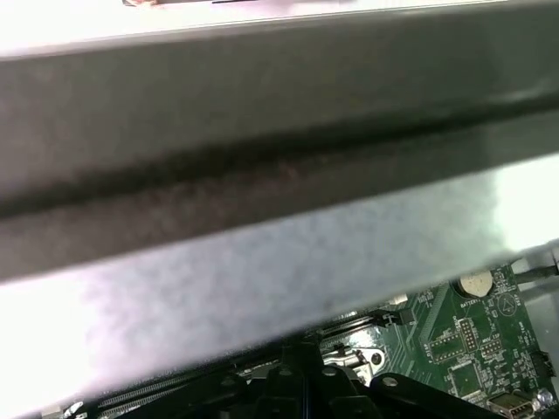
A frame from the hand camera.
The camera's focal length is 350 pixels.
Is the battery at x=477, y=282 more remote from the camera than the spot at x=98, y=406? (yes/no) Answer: Yes
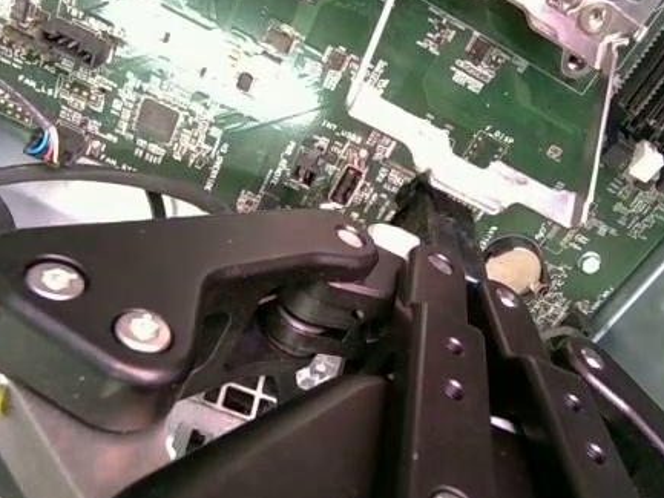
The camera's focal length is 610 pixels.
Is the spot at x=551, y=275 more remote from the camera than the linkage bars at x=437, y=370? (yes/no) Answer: Yes
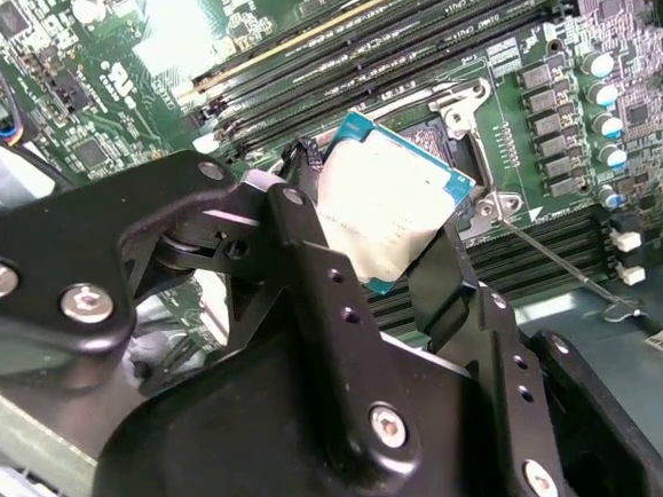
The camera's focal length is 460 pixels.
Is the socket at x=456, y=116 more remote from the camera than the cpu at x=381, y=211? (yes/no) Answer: Yes
